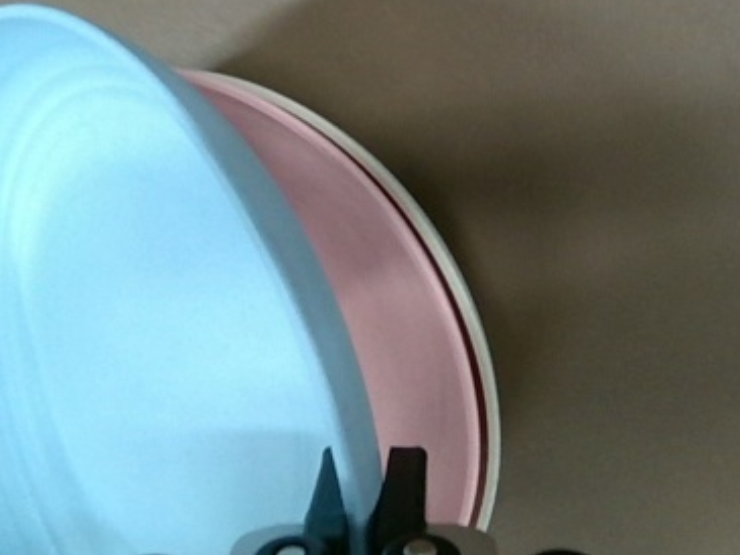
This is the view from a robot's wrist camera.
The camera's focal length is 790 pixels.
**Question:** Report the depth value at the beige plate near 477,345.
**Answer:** About 20.1 cm from the camera.

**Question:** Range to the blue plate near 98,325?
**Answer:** Around 23.1 cm.

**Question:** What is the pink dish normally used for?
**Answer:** It is normally used for serving or holding food.

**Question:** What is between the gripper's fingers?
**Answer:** The rim of the light blue plate is between the gripper's fingers.

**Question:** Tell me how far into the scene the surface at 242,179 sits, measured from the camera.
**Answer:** I'd say 14.2 cm.

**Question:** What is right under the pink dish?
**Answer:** A beige or off-white dish

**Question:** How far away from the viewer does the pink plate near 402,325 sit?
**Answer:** The camera is 20.4 cm from the pink plate near 402,325.

